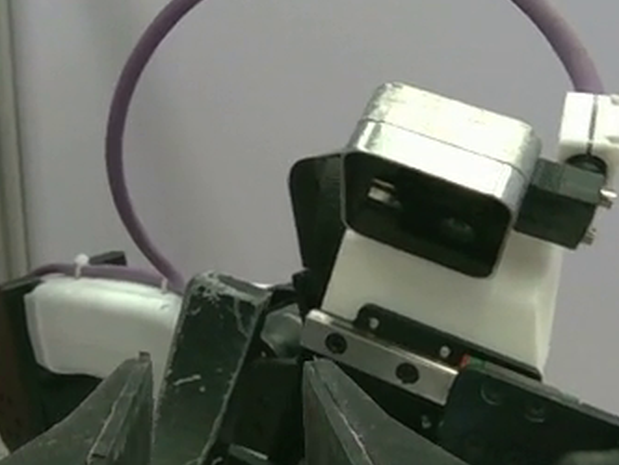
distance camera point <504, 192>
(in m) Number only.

0.184

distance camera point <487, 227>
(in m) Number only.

0.193

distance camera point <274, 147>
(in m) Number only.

0.715

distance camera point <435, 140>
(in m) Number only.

0.192

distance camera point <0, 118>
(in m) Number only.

0.735

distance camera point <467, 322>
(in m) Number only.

0.219

